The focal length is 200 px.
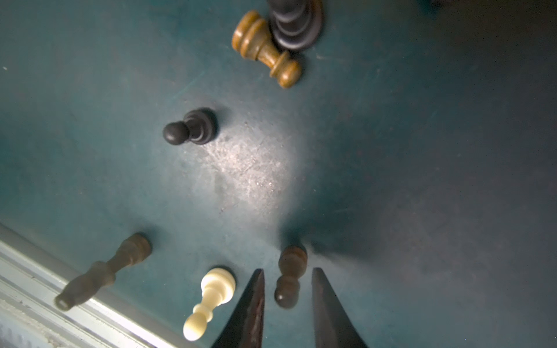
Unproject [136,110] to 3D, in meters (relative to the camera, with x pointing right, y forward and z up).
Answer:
(-0.081, 0.109, 0.032)

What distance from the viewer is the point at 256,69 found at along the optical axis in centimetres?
9.1

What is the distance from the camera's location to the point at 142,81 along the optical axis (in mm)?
103

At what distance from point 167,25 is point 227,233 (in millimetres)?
107

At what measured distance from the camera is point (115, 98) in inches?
4.30

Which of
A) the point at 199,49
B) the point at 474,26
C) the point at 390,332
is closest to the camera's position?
the point at 474,26

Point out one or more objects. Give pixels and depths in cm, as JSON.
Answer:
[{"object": "dark brown pawn", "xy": [289, 279], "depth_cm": 9.8}]

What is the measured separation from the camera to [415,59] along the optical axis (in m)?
0.079

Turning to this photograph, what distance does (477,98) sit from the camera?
0.079 meters

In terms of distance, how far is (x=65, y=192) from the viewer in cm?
13.7

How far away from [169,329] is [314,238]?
14.8 centimetres

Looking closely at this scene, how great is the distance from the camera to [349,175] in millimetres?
97

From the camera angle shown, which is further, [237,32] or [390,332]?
[390,332]

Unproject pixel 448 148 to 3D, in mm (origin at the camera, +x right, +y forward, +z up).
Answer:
(73, 86, 10)

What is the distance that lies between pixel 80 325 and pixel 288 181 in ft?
0.765

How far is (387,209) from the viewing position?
0.098 metres

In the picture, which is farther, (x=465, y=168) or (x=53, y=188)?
(x=53, y=188)

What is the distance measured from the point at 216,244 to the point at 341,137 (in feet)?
0.318
